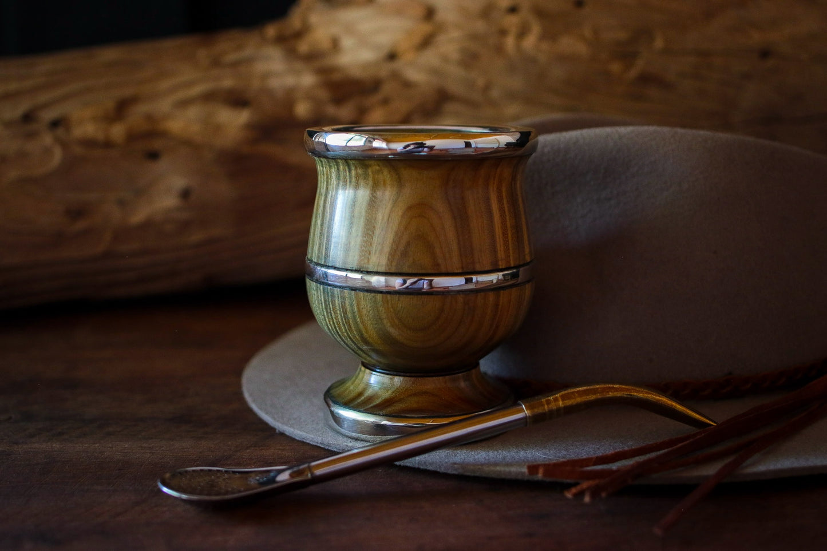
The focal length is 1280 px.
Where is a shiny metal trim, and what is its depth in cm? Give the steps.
Position in the image: (420, 141)
Endpoints: (304, 142), (536, 141)
Size in pixels = sqrt((536 - 304)^2 + (142 - 141)^2) = 232 px
Physical size ≈ 7.8 cm
Depth = focal length * physical size / size in pixels = 1280 * 7.8 / 232 = 43.0 cm
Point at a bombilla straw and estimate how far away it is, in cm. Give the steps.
Position in the image: (414, 443)
Endpoints: (166, 492), (708, 417)
Size in pixels = sqrt((708 - 166)^2 + (492 - 417)^2) = 547 px
Physical size ≈ 17.9 cm
Depth = focal length * physical size / size in pixels = 1280 * 17.9 / 547 = 41.9 cm
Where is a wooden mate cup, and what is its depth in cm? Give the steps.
Position in the image: (418, 266)
Endpoints: (403, 432), (428, 127)
Size in pixels = sqrt((428 - 403)^2 + (432 - 127)^2) = 306 px
Physical size ≈ 10.6 cm
Depth = focal length * physical size / size in pixels = 1280 * 10.6 / 306 = 44.3 cm
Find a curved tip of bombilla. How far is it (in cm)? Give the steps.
Position in the image: (613, 396)
Endpoints: (520, 401), (715, 423)
Size in pixels = sqrt((715 - 520)^2 + (423 - 401)^2) = 196 px
Physical size ≈ 6.8 cm
Depth = focal length * physical size / size in pixels = 1280 * 6.8 / 196 = 44.4 cm
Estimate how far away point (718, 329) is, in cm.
48.1
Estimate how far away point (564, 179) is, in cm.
49.6
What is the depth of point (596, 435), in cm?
45.7
